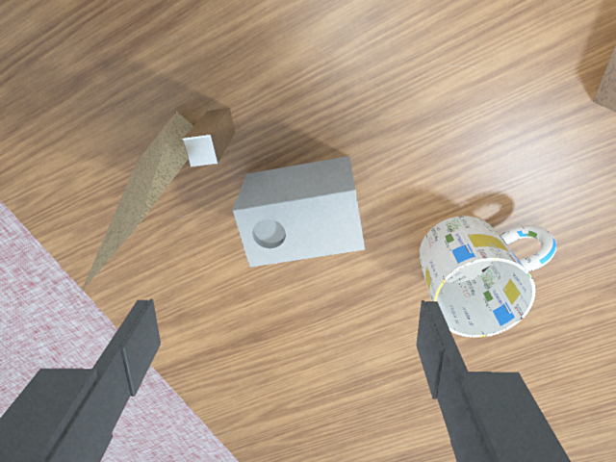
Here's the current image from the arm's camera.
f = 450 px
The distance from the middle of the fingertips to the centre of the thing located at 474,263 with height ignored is 17 centimeters.
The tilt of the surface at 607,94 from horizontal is 90 degrees.
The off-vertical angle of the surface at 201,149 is 90 degrees.
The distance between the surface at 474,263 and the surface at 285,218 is 19 centimeters.
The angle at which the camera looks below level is 61 degrees.
